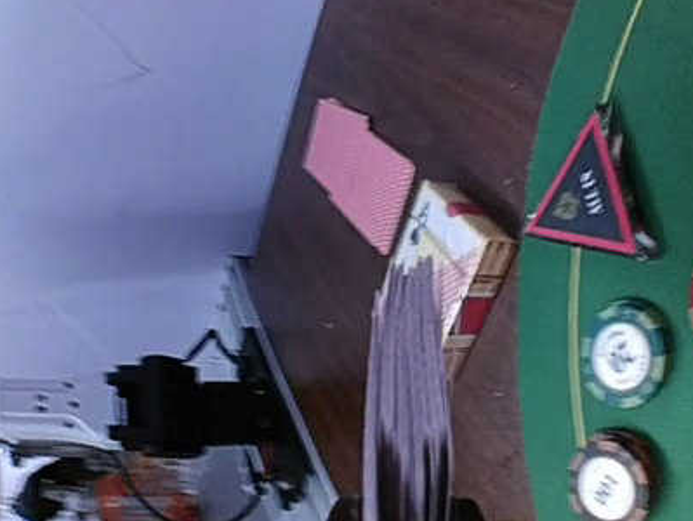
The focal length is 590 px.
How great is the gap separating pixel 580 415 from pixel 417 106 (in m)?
0.210

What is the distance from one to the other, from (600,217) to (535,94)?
7.9 cm

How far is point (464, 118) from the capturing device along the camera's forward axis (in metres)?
0.308

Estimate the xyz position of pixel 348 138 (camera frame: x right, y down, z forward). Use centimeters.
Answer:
(0.1, -9.1, 43.2)

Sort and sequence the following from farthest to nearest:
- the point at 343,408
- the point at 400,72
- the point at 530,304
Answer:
the point at 343,408 → the point at 400,72 → the point at 530,304

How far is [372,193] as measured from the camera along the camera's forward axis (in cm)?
39.4

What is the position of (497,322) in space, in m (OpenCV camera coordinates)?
(0.072, 0.030, 0.277)

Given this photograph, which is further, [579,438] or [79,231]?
[79,231]

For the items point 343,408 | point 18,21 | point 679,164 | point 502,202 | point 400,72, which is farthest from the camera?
point 18,21

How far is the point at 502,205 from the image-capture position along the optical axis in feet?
0.912

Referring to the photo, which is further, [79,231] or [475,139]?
[79,231]

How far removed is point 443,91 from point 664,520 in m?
0.250

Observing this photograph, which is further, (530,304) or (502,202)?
(502,202)

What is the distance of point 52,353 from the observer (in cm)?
70.4

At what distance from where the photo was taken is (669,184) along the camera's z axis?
190 millimetres

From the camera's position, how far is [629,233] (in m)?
0.197

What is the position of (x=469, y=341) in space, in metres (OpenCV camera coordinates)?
(0.062, 0.041, 0.291)

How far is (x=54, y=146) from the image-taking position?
1.854 feet

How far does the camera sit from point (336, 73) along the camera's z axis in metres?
0.463

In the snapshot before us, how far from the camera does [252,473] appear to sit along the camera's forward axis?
571 mm

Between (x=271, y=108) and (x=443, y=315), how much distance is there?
0.410 metres

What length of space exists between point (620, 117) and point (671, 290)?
72mm

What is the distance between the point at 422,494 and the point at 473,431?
0.226 m
